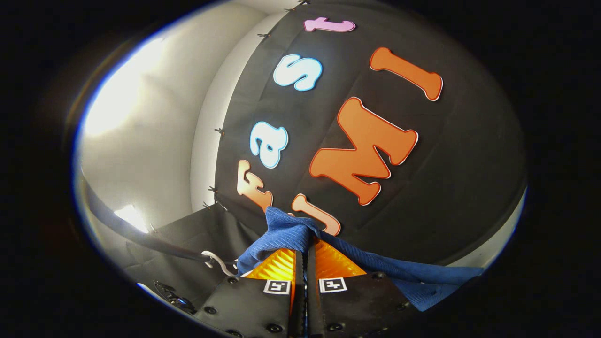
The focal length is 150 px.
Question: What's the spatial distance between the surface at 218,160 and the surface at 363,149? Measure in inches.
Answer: Straight line: 35.2 inches.

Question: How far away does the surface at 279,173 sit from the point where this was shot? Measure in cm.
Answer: The depth is 75.5 centimeters.

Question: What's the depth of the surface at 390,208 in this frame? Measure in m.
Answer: Close to 0.552 meters.

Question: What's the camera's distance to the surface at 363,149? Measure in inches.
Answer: 21.3 inches from the camera.

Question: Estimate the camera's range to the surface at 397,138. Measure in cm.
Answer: It's about 46.9 centimeters away.

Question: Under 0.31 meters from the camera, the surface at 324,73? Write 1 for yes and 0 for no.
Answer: 0

